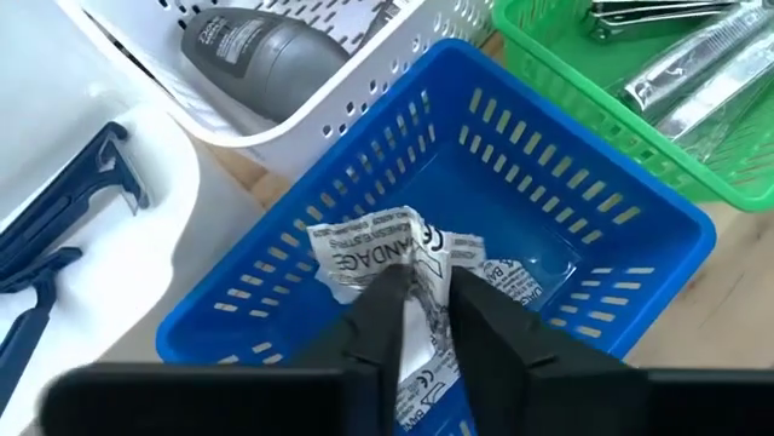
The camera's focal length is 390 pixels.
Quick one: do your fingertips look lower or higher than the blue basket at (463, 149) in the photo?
Lower

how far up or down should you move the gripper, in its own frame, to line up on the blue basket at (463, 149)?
0.024 metres up

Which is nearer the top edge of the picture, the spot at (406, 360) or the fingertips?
The fingertips

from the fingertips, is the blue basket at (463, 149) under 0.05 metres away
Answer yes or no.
No

